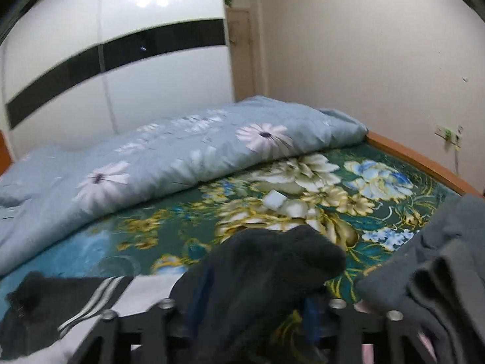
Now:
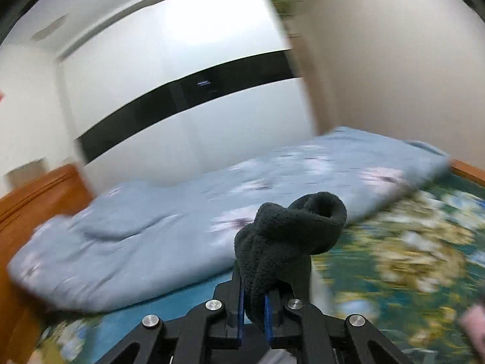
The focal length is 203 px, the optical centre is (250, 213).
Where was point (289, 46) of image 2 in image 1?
[225, 15]
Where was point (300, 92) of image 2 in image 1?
[227, 60]
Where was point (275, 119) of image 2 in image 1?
[192, 84]
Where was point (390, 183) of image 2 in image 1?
[267, 139]
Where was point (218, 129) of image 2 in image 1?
[133, 93]
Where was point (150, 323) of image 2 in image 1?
on the gripper
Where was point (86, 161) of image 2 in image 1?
[11, 126]
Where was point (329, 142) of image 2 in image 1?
[236, 108]
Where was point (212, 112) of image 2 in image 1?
[130, 75]
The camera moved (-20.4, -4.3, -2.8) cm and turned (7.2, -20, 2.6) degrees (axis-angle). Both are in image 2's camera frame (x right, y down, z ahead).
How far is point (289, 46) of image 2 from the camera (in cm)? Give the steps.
In image 1: (225, 15)
Lens distortion: too large to triangulate
Depth by eye ≈ 127.7 cm
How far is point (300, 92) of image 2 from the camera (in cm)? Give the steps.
In image 1: (227, 60)
Lens distortion: too large to triangulate
Depth by eye ≈ 147.0 cm
